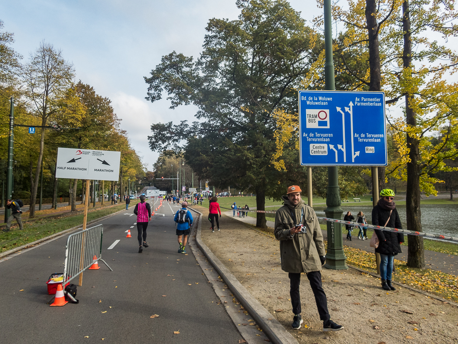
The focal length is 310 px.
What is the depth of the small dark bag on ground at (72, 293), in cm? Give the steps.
Edge pixels: (71, 283), (74, 303)
Physical size ≈ 33.9 cm
Apparent size = √((74 − 71)² + (303 − 283)²) = 20 px
Depth = focal length × physical size / apparent size = 310 × 33.9 / 20 = 525.5 cm
